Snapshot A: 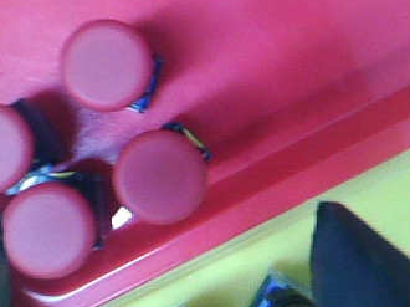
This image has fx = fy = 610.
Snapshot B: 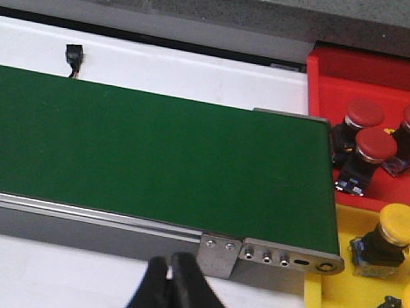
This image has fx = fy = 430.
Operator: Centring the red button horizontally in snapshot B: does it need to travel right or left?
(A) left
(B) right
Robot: A
